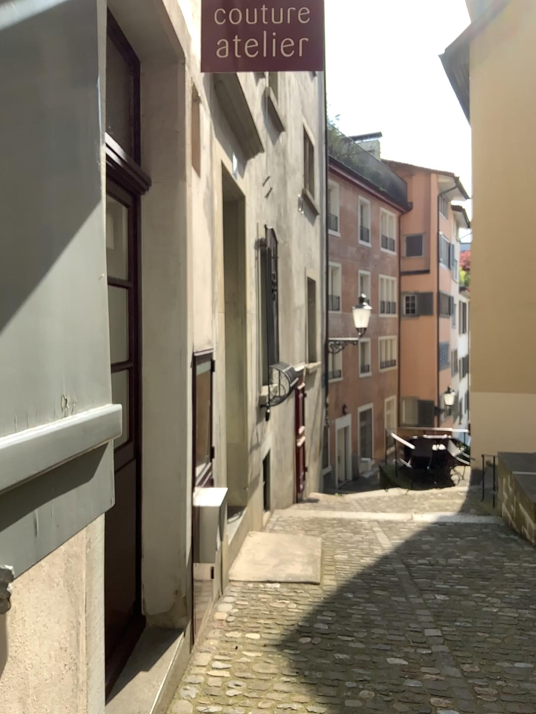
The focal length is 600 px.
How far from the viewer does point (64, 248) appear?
45.4 inches

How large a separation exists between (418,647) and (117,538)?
5.64 feet

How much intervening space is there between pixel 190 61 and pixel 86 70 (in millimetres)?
1754

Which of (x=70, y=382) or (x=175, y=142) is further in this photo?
(x=175, y=142)

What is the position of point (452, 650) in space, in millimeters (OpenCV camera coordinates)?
(971, 1565, 3172)

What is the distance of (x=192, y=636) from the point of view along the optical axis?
307 centimetres

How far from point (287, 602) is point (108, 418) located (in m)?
2.87

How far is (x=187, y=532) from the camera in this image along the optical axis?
9.73 feet

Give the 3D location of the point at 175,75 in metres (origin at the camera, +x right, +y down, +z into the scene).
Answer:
(-0.44, -1.32, 2.82)

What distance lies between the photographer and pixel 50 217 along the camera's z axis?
3.60 feet

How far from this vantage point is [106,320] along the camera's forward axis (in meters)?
1.36

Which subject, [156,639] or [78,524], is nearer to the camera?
[78,524]

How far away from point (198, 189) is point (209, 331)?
765mm

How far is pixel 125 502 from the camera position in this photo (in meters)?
2.81

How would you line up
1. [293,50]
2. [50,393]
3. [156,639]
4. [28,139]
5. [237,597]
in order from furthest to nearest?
[237,597]
[156,639]
[293,50]
[50,393]
[28,139]

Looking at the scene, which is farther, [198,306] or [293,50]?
[198,306]

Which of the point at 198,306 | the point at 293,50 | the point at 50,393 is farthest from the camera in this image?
the point at 198,306

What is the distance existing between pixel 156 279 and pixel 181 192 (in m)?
0.46

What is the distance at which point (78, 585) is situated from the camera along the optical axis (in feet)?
4.86

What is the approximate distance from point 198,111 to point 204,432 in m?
1.81

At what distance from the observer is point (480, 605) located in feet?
12.5

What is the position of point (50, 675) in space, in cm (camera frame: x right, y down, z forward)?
(-48, 71, 132)

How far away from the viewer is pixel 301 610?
362 centimetres
